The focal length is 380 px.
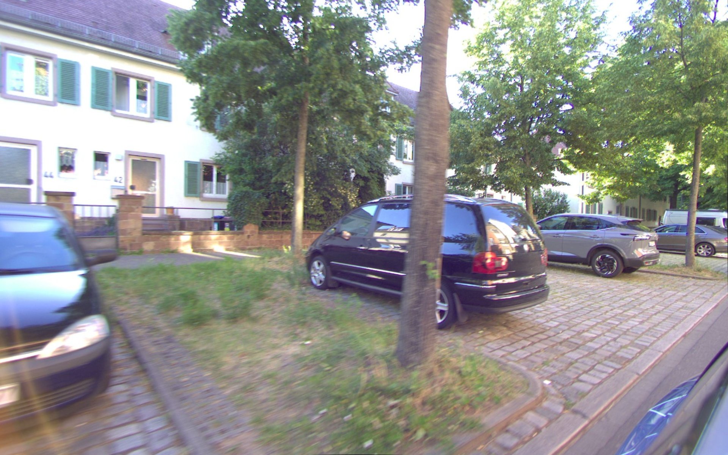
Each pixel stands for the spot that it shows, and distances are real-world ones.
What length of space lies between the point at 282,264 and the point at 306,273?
1066mm

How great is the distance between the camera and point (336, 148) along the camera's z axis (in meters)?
10.4

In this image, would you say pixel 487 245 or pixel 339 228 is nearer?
pixel 487 245

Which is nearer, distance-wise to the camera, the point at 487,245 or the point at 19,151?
the point at 487,245

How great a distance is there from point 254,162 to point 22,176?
7330mm

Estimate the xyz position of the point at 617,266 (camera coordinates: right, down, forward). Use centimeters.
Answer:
(660, 107, 960)

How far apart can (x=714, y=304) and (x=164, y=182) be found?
15.9 m

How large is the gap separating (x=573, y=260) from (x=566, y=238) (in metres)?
0.67

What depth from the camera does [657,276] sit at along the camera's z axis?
9.75 metres

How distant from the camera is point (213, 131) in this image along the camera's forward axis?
379 inches

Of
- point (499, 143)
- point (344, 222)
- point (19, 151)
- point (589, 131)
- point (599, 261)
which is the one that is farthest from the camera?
point (499, 143)

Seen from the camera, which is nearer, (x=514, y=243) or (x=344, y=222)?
(x=514, y=243)

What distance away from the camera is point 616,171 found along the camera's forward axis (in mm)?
24874

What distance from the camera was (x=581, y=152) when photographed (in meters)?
15.0

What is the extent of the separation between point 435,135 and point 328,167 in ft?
33.3

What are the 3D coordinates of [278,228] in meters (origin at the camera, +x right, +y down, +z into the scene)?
(-2.77, 0.19, 12.93)

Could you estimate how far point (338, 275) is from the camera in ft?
22.9

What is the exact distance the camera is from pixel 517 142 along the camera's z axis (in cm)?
1440

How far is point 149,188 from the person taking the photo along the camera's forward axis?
13964mm

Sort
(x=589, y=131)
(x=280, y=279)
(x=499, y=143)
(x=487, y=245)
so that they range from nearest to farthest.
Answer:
(x=487, y=245), (x=280, y=279), (x=589, y=131), (x=499, y=143)

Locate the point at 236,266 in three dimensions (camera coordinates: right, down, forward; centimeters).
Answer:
(-258, 88, 793)

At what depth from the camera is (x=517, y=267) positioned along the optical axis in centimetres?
467

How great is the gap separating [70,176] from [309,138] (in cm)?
871
